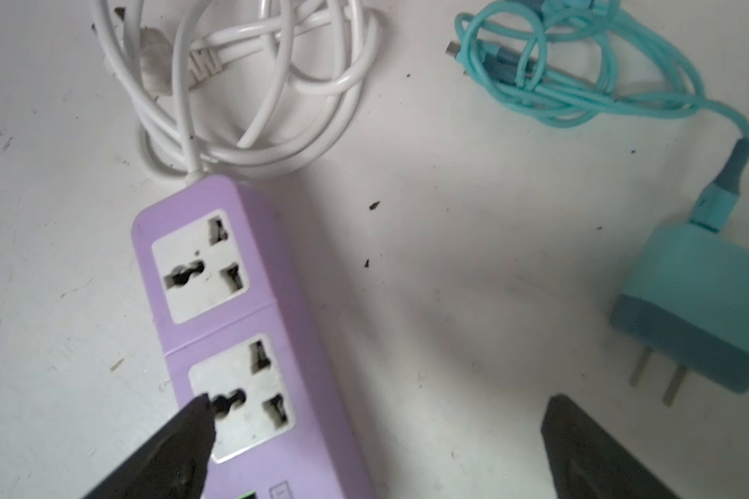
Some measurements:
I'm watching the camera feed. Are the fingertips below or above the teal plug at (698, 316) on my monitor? Below
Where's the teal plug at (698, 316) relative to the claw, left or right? Right
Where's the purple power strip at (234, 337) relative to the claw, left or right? Left
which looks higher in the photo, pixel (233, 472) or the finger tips The finger tips
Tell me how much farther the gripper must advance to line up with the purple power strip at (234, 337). About 3.9 cm
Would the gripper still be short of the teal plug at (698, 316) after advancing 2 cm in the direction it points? Yep
